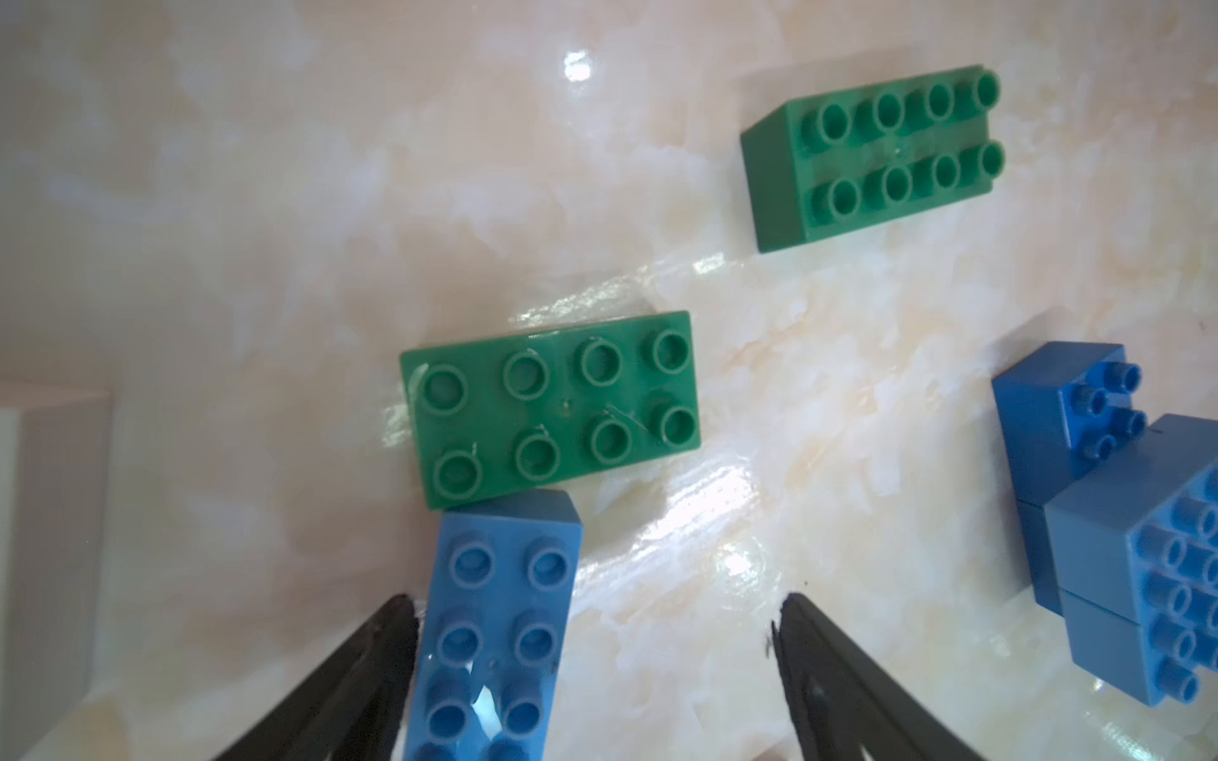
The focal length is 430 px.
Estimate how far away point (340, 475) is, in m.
0.101
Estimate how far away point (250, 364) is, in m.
0.094
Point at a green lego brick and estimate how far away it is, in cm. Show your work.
Position in the image: (860, 156)
Edges: (748, 182), (988, 135)
Span in pixels = √((988 - 748)² + (182 - 135)²) = 245 px
Actual span ≈ 6.6 cm
Distance = focal length · actual span / span in pixels = 430 · 6.6 / 245 = 11.6 cm
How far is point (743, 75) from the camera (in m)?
0.116
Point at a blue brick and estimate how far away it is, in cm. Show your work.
Position in the image: (509, 540)
Edges: (426, 616), (562, 640)
Span in pixels = √((562 - 426)² + (640 - 616)²) = 138 px
Actual span ≈ 2.7 cm
Distance = focal length · actual span / span in pixels = 430 · 2.7 / 138 = 8.4 cm
